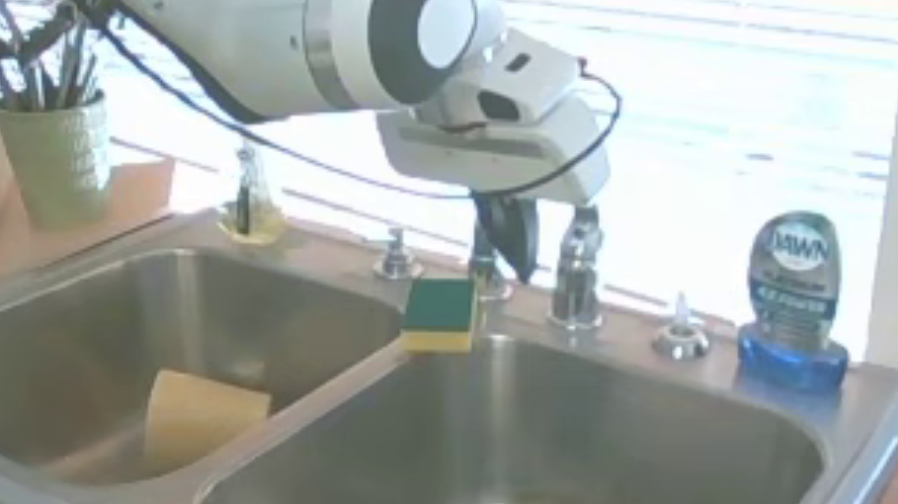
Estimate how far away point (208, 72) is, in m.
0.739
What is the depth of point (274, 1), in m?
0.718
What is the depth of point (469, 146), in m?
0.863
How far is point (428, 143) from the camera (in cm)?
89.0
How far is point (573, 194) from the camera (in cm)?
81.5
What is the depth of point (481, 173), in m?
0.870
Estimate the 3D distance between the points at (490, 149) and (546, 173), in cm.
5.2
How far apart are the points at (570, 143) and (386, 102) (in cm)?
14.7
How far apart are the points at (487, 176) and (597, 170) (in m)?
0.091
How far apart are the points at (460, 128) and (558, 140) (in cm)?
8.1
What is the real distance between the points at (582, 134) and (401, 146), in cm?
17.2
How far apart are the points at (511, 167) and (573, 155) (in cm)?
6.1
